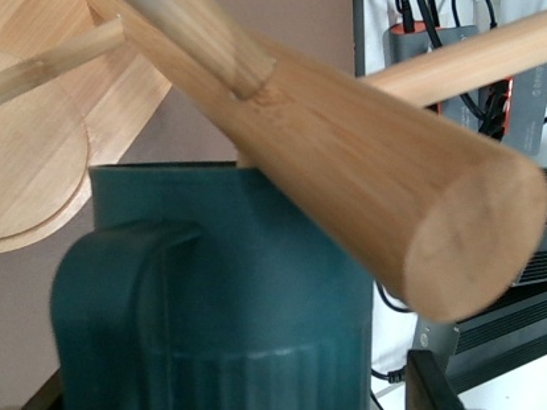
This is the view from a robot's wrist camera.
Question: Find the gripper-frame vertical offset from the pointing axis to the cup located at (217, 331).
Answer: up 4 cm

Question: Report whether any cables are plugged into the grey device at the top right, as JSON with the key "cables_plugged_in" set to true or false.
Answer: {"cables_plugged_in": true}

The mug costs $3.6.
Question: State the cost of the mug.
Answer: $3.6

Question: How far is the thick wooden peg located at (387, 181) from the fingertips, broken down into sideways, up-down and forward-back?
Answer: right 2 cm, then up 7 cm, then back 10 cm

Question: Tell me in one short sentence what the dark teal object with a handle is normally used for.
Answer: It is normally used for holding drinks.

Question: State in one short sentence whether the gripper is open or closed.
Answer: The gripper is open, with its jaws apart.

